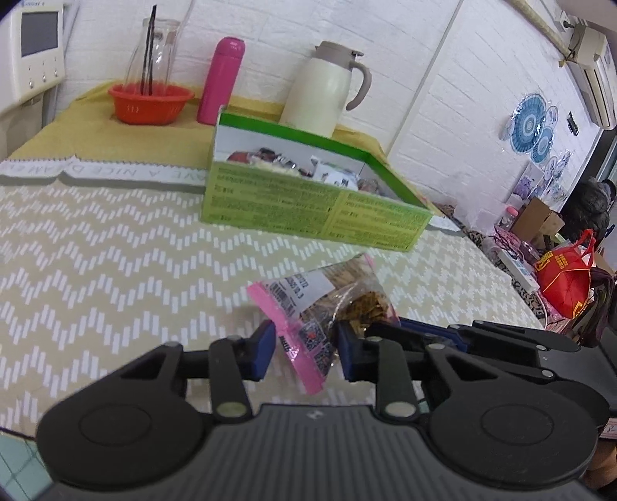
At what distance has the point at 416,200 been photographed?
38.7 centimetres

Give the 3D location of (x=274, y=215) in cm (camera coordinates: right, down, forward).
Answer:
(-4.5, -4.2, 29.2)

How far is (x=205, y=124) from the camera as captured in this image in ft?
1.755

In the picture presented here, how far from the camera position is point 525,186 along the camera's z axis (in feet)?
4.037

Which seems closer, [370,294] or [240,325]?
[370,294]

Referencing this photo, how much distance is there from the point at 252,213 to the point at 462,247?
1.361ft

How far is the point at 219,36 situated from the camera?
479 millimetres

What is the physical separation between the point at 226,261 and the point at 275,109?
21.50 inches

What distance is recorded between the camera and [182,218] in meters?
0.266

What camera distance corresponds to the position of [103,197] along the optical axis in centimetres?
24.0

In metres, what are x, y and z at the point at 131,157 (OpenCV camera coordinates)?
(-0.257, -0.135, 0.319)

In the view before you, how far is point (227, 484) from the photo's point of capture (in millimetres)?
36

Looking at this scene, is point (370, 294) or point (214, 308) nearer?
point (370, 294)

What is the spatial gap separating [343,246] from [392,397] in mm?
279

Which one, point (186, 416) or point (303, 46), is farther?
point (303, 46)

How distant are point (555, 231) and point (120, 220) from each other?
6.117 feet

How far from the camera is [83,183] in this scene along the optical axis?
0.793 feet

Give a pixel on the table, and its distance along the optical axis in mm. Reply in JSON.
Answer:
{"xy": [115, 251], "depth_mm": 199}
